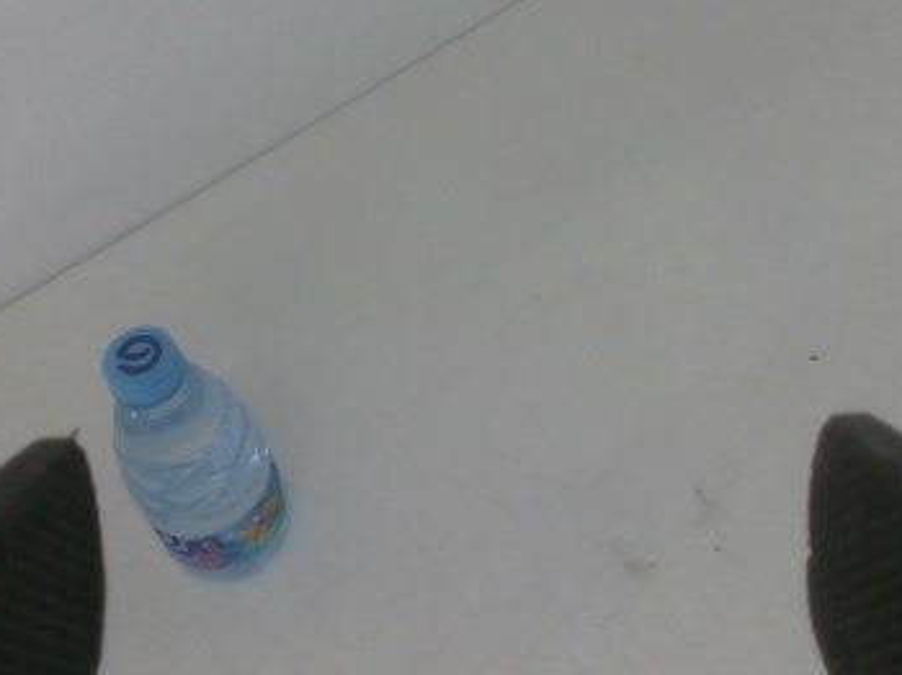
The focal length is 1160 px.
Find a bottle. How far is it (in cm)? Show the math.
Position in the image: (191, 490)
Endpoints: (127, 483), (250, 413)
Apparent span = √((250 - 127)² + (483 - 413)²) = 142 px
Real span ≈ 6.2 cm
Distance = focal length × real span / apparent span = 1160 × 6.2 / 142 = 50.6 cm
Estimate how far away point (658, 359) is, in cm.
63.4
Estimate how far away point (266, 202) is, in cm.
75.1
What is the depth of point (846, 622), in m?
0.110
